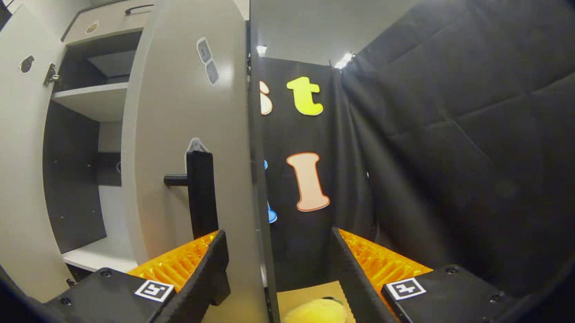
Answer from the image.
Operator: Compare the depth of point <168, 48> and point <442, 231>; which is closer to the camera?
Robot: Point <168, 48>.
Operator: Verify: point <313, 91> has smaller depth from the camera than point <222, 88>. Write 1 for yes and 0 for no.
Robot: 0
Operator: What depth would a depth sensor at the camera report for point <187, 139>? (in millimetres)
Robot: 193 mm.
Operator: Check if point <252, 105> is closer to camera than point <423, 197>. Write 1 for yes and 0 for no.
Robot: 1
